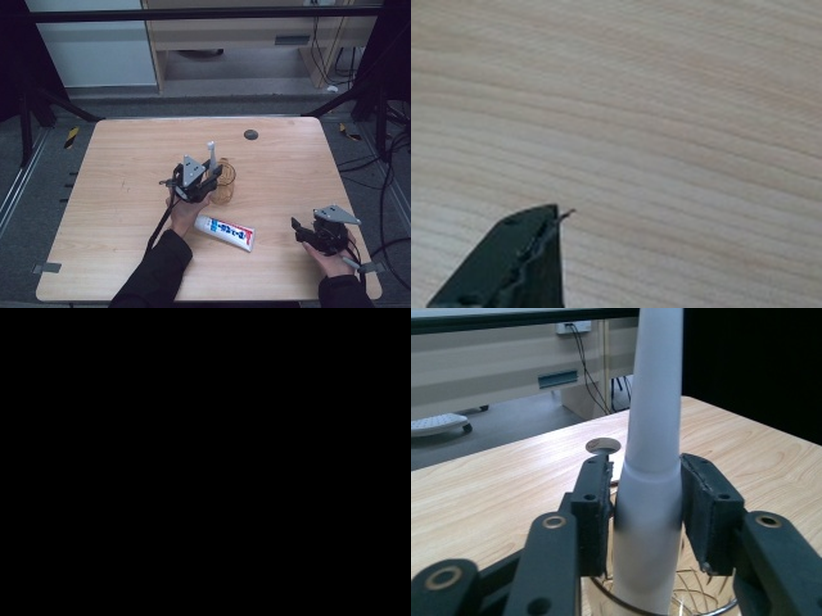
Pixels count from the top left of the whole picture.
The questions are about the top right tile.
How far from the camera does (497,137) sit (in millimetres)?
195

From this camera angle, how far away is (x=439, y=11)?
0.248m

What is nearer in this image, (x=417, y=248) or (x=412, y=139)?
(x=417, y=248)

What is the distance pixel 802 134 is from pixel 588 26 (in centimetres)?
10.0

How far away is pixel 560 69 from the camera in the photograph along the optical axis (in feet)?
0.716

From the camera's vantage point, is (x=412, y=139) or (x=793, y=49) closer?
(x=412, y=139)

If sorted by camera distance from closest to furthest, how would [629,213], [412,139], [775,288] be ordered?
[775,288] → [629,213] → [412,139]

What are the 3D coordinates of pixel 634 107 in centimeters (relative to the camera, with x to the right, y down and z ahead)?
(0.7, -1.7, 20.2)

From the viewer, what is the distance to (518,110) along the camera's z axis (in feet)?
0.671

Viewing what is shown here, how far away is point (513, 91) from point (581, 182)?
5.2 centimetres

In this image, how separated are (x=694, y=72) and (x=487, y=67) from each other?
0.080m

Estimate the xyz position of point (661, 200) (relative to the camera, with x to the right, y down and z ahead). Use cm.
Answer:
(1.5, 1.5, 17.3)

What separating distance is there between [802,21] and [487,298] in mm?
203

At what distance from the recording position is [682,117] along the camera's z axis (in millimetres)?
198

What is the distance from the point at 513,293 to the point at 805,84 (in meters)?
0.164

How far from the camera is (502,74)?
0.218 m

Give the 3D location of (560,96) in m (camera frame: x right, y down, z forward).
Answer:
(-0.020, -0.020, 0.207)

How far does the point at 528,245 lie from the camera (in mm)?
85

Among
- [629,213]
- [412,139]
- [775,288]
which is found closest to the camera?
[775,288]

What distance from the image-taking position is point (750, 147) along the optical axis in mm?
186

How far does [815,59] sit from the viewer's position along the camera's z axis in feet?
0.707

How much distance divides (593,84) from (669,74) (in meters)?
0.029

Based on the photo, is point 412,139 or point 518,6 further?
point 518,6
